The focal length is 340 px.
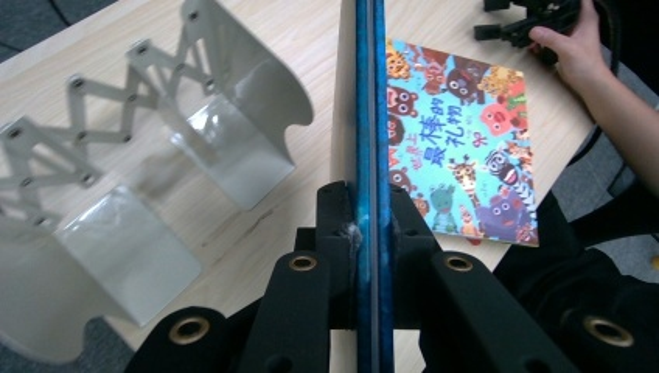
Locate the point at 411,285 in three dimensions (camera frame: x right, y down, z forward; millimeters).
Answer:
(20, 23, 79)

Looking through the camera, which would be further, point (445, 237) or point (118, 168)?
point (445, 237)

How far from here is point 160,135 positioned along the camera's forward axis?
0.402 metres

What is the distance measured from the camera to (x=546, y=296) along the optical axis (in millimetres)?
511

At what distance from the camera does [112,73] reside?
410 millimetres

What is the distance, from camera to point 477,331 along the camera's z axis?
0.052 m

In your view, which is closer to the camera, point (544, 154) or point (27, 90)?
point (27, 90)

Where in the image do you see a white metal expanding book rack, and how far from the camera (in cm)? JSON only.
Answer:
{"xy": [132, 252], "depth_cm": 36.1}

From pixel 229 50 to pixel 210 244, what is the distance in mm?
210

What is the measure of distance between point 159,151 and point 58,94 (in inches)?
5.29

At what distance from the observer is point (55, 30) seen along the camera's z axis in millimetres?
1071

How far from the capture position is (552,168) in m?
0.512

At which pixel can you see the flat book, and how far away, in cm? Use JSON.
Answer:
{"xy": [467, 146], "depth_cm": 44.8}

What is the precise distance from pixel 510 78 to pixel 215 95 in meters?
0.425

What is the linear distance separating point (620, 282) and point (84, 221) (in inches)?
28.65

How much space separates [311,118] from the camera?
0.305 meters

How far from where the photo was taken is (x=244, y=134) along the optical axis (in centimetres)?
42.3

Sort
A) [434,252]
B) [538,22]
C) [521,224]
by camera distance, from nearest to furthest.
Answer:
[434,252] → [521,224] → [538,22]

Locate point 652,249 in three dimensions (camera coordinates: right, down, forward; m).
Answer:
(1.367, 0.268, 1.411)
